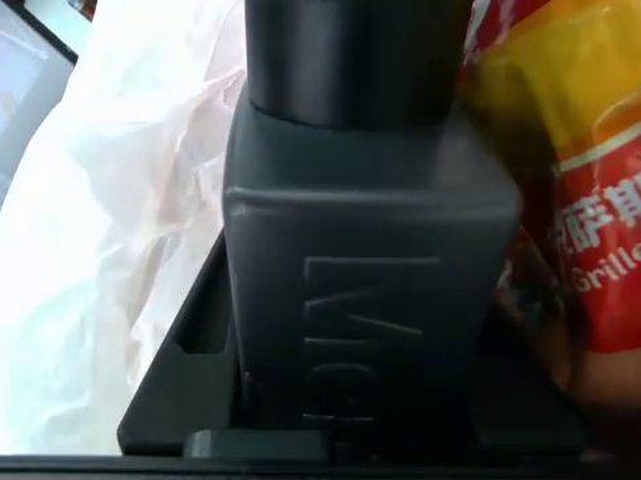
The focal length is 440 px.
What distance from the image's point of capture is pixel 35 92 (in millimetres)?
388

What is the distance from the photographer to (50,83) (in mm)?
382

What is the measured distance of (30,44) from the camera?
0.367 m

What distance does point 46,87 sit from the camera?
385 millimetres

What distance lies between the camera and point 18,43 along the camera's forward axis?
0.367 meters

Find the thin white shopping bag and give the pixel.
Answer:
(98, 240)

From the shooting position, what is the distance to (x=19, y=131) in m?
0.409
